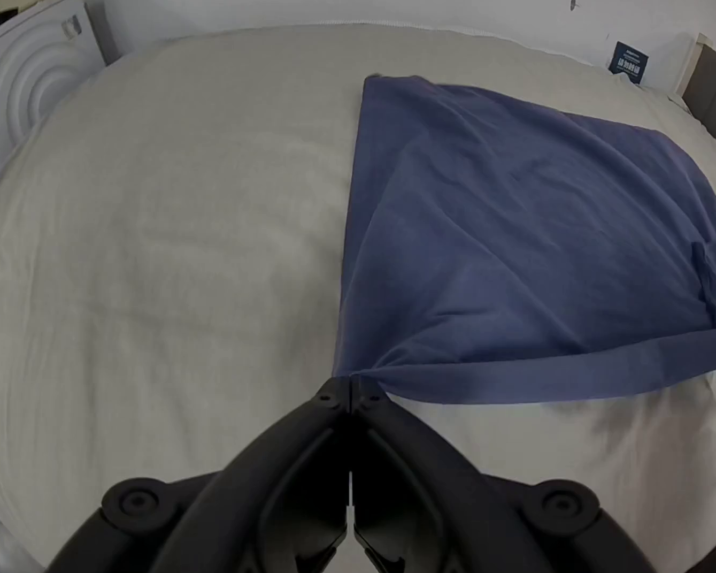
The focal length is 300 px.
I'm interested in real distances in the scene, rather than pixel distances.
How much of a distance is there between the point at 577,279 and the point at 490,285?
0.087 metres

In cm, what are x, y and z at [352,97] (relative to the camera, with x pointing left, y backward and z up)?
(0.7, -34.3, 24.4)

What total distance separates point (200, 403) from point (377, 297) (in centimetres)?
13.7

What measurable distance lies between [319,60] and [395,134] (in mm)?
278

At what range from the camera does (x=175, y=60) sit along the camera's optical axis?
18.43 inches

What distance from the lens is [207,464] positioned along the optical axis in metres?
0.159

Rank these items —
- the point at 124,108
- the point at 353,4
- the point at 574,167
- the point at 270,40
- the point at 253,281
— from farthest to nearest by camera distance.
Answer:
the point at 353,4
the point at 270,40
the point at 124,108
the point at 574,167
the point at 253,281

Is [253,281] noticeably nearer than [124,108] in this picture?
Yes

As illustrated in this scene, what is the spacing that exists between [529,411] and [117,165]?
0.494 m

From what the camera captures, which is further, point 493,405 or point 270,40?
point 270,40

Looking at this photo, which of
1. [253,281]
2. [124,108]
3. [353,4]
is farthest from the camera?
[353,4]

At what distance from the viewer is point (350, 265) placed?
0.727 feet

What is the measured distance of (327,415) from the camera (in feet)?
0.275

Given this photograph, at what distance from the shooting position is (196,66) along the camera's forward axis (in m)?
0.434

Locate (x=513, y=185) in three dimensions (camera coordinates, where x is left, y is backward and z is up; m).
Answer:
(-0.148, -0.253, 0.092)

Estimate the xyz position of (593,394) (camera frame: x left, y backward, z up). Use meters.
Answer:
(-0.164, -0.166, -0.081)

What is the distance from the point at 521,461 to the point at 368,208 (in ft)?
0.713

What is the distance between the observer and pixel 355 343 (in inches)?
7.08

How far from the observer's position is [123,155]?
29.5 cm

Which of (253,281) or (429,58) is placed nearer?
(253,281)

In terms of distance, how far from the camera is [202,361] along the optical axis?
0.189 m

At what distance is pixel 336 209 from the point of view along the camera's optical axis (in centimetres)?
24.9

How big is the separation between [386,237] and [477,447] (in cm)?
15.6
